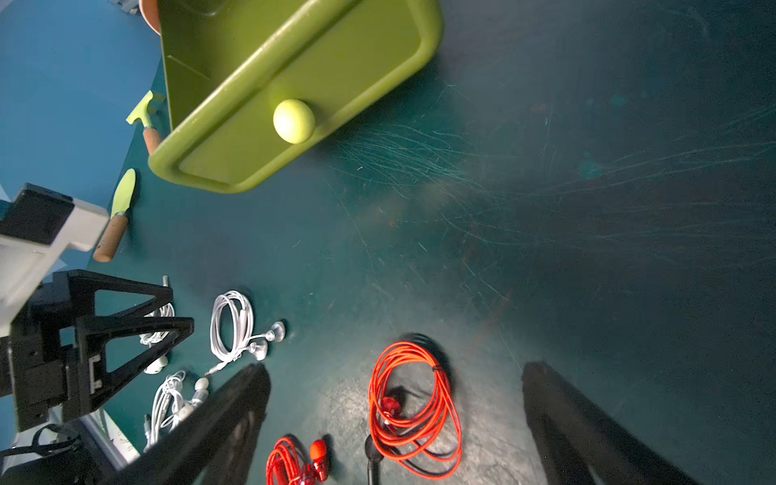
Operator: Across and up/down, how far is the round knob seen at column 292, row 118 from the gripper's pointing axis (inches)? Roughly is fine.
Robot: Left by 2 in, then up by 3 in.
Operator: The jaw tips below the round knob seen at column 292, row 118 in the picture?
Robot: Yes.
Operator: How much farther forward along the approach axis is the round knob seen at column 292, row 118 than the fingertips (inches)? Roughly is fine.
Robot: Around 4 in.
